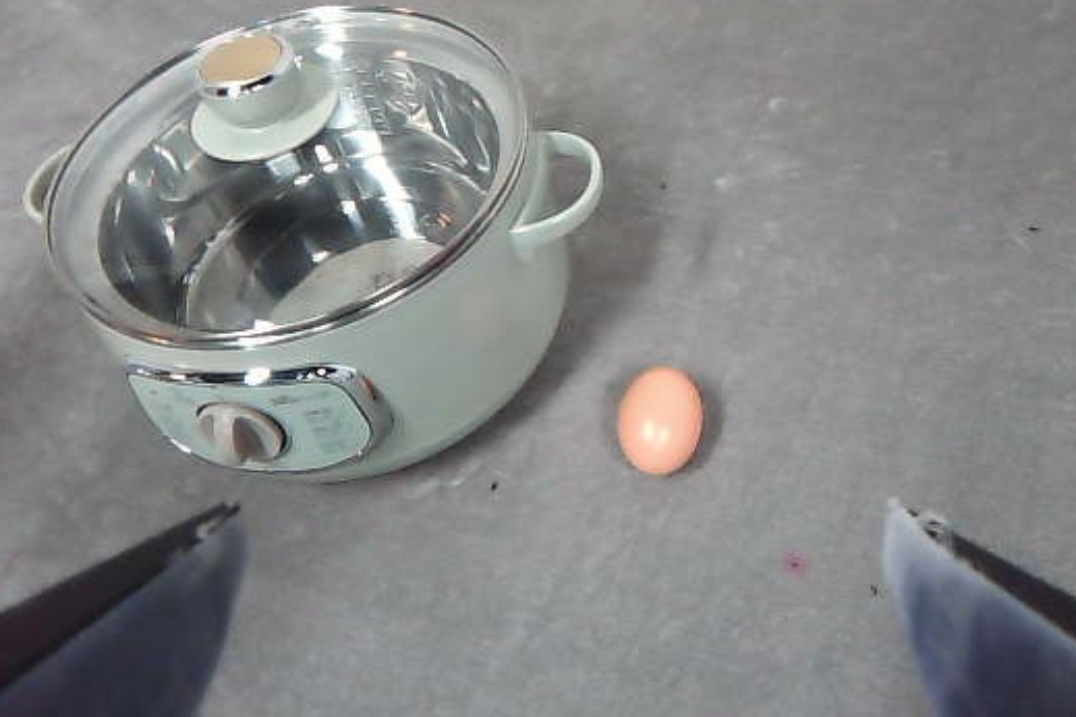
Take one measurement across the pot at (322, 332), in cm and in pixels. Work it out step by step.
Real size ≈ 22.3 cm
Opposite edges: (126, 370), (532, 112)
Size in pixels = √((532 - 126)² + (370 - 112)²) = 481 px
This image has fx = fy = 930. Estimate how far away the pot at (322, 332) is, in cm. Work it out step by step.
Depth = focal length × real size / size in pixels = 930 × 22.3 / 481 = 43.1 cm
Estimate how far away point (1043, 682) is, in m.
0.099
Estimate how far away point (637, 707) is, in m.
0.413
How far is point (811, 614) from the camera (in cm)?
42.8
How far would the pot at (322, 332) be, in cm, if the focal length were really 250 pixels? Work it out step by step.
Depth = focal length × real size / size in pixels = 250 × 22.3 / 481 = 11.6 cm
